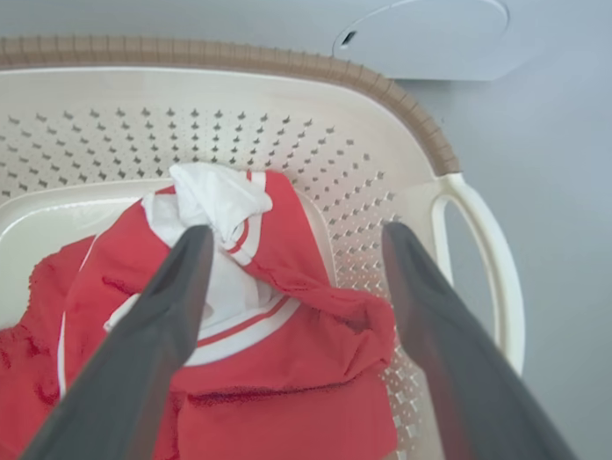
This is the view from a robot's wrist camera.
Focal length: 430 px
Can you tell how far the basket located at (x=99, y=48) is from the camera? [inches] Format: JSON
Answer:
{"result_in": 7.4}
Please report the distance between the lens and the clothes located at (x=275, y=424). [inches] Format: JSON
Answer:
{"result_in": 8.9}
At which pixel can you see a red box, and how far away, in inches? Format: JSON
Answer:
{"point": null, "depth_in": null}
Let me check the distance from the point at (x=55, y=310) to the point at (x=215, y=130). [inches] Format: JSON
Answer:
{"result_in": 5.6}
